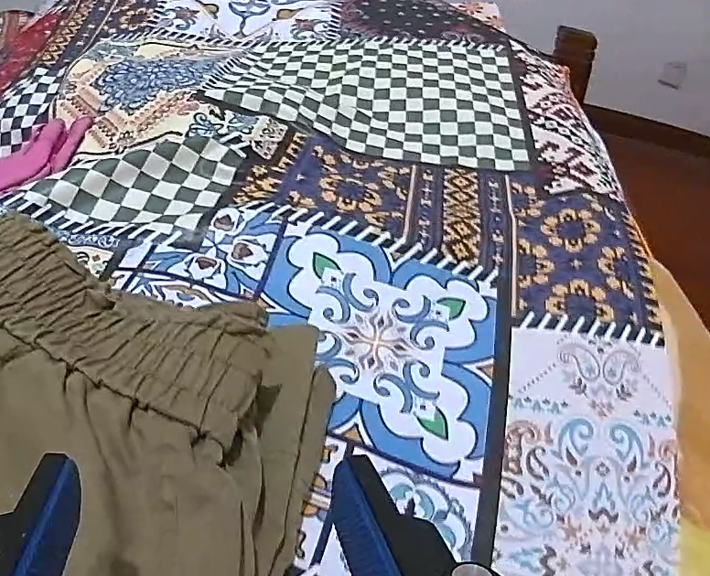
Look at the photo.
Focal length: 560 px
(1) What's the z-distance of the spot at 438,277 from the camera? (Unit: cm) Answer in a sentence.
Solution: Seen from the camera, the spot at 438,277 lies at a depth of 33.0 centimeters.
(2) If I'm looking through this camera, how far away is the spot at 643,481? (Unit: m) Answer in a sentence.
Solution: In camera coordinates, the spot at 643,481 has a depth of 0.243 meters.
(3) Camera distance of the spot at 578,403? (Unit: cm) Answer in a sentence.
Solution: The spot at 578,403 has a depth from the camera of 27.6 centimeters.
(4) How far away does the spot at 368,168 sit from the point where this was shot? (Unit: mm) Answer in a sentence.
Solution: Measured from the camera, the spot at 368,168 is 417 millimeters away.
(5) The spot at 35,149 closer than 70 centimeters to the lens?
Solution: yes
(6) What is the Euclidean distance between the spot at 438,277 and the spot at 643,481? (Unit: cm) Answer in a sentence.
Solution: The distance of the spot at 438,277 from the spot at 643,481 is about 16.3 centimeters.
